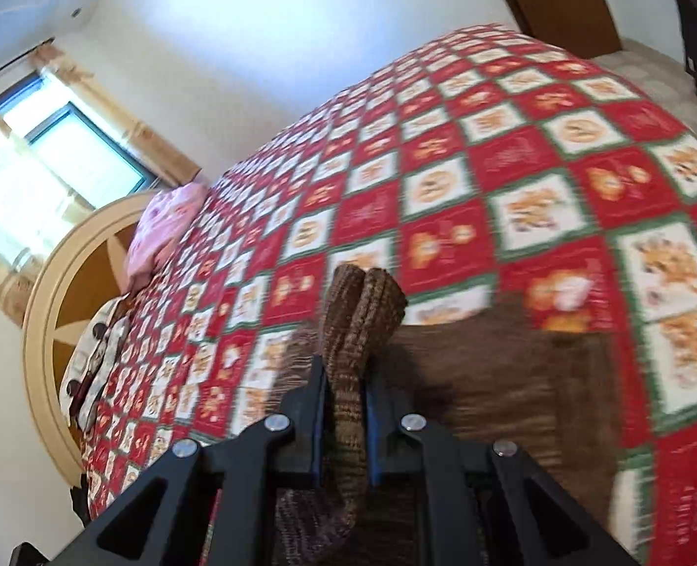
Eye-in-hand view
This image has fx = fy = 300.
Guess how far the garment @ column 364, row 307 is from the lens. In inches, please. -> 4.6 in
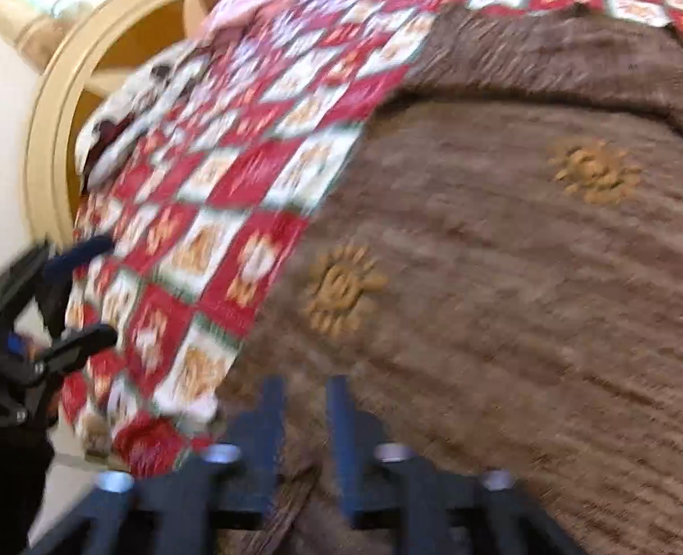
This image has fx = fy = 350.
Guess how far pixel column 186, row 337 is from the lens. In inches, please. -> 9.1 in
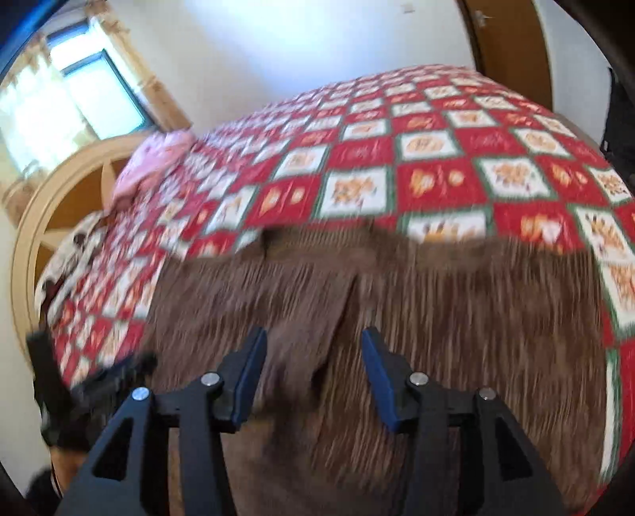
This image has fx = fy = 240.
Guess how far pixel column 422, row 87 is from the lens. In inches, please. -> 16.6 in
